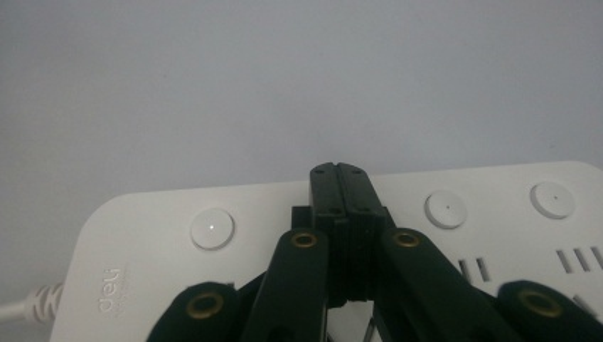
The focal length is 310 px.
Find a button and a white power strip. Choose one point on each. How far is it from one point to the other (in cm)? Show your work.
Button: at (212, 227), depth ≈ 10.4 cm
White power strip: at (509, 218), depth ≈ 10.9 cm
Difference in the image plane ≈ 10.4 cm
Depth difference = 10.9 - 10.4 = 0.5 cm
Straight-line distance = √(difference in the image plane² + depth difference²) = √(10.4² + 0.5²) = 10.4 cm
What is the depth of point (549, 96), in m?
0.179
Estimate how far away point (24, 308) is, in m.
0.100
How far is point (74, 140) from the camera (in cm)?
15.8
